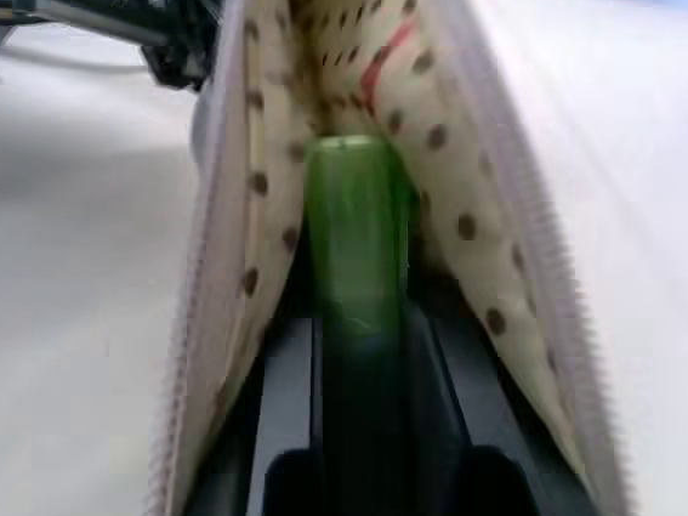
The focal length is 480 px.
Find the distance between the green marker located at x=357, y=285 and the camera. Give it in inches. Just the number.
2.9
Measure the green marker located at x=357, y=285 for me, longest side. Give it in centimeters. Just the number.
3.1
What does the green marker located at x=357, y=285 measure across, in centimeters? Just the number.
1.5
